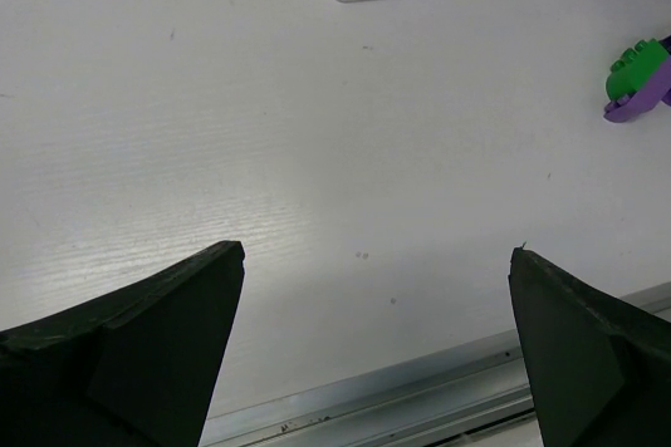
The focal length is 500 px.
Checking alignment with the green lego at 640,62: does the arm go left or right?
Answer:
Right
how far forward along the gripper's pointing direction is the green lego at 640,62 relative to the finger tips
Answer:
Roughly 25.8 cm
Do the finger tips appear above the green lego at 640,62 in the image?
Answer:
No
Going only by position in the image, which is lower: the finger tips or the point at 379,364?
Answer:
The point at 379,364
